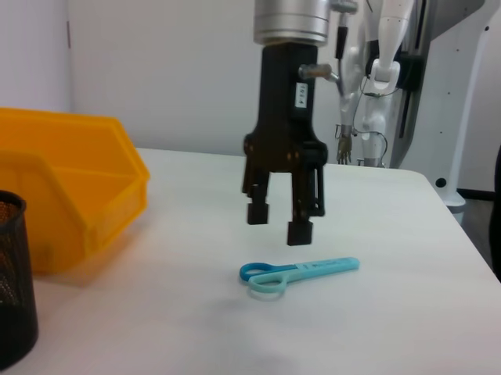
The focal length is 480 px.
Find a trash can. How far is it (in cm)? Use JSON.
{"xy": [18, 310], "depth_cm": 32.9}
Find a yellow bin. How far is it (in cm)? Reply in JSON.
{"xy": [77, 169], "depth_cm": 52.5}
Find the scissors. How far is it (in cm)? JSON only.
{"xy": [260, 275], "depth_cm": 43.5}
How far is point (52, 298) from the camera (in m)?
0.404
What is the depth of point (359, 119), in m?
1.949
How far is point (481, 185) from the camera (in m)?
2.405
